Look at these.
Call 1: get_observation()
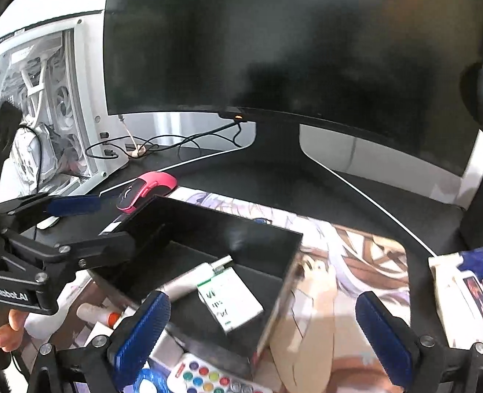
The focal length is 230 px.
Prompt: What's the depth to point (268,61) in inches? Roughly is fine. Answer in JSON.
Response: {"answer_in": 9}

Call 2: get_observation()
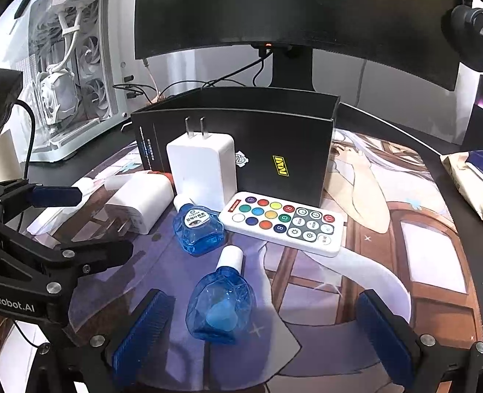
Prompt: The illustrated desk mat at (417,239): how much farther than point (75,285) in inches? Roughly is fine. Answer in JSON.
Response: {"answer_in": 2}

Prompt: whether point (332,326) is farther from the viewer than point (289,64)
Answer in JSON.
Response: {"answer": false}

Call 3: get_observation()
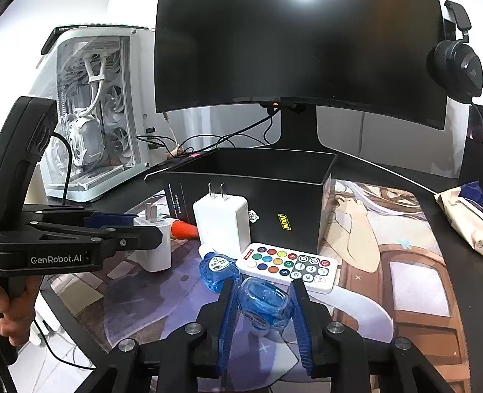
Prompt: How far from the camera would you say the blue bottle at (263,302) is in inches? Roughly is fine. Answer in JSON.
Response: {"answer_in": 4}

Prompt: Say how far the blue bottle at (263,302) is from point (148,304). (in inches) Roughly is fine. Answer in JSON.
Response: {"answer_in": 4}

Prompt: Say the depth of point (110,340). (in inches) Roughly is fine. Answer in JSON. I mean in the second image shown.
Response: {"answer_in": 2}

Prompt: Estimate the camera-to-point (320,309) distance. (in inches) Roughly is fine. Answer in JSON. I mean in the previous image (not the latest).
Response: {"answer_in": 4}

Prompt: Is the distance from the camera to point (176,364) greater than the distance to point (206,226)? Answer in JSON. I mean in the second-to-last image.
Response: {"answer": false}

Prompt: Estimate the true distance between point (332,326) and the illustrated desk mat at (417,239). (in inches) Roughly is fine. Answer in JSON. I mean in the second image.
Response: {"answer_in": 4}

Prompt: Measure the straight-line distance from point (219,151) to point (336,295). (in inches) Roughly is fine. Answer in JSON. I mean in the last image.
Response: {"answer_in": 10}

